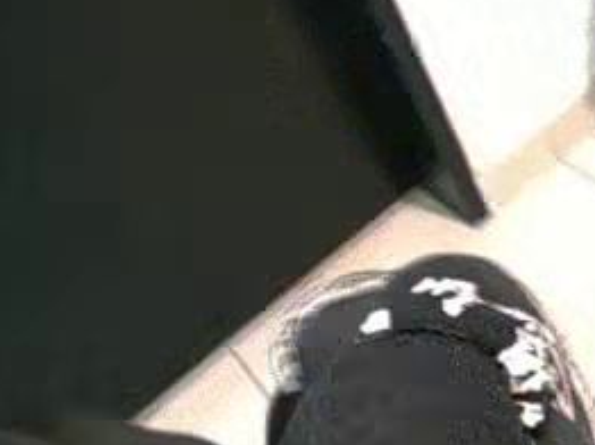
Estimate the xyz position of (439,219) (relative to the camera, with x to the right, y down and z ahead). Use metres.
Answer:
(0.206, -0.005, 1.325)

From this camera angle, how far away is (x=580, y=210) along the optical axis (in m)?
1.21

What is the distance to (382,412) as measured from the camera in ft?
0.34

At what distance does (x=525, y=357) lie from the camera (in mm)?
114

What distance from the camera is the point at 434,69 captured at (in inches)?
45.62

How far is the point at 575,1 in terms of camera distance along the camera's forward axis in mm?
1200

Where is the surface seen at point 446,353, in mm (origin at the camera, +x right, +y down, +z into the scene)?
(19, 16, 114)

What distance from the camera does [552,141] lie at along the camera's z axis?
127.8 centimetres

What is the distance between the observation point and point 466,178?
1.23 meters

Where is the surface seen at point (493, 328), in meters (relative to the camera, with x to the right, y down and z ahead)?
(0.026, 0.014, 0.120)

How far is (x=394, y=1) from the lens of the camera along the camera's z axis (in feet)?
3.54

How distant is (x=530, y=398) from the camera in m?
0.10
